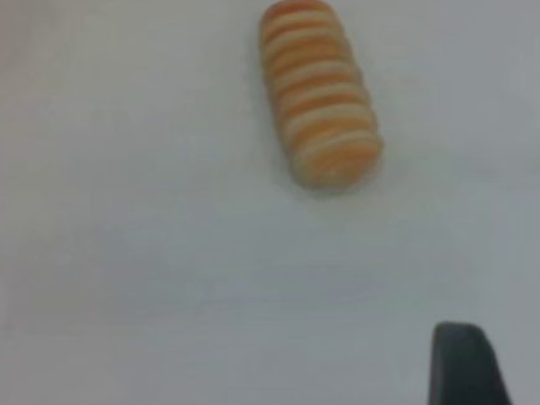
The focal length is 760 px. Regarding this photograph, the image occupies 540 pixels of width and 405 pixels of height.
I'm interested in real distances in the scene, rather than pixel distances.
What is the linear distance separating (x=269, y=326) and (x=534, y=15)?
31.4 centimetres

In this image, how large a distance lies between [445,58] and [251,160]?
16.4cm

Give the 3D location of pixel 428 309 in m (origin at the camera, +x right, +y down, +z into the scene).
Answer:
(0.093, 0.063, 0.446)

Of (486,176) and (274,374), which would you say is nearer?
(274,374)

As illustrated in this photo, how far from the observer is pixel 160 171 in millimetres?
494

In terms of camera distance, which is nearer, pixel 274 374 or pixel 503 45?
pixel 274 374

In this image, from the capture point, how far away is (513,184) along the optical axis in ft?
1.604

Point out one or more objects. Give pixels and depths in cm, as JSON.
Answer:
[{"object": "long bread", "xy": [318, 93], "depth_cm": 47.7}]

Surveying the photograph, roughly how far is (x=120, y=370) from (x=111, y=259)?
0.069 m

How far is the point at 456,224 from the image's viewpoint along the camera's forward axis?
0.474 meters

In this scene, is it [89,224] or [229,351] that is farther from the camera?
[89,224]

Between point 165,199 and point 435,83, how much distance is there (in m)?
0.206

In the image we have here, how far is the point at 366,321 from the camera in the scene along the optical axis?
0.442 m

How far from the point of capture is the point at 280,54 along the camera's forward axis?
1.645 feet

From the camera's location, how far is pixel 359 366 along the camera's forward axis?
16.88 inches

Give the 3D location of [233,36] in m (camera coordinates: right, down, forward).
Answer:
(-0.027, -0.121, 0.552)

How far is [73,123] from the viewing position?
51.4 cm

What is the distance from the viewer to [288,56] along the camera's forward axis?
0.498 metres
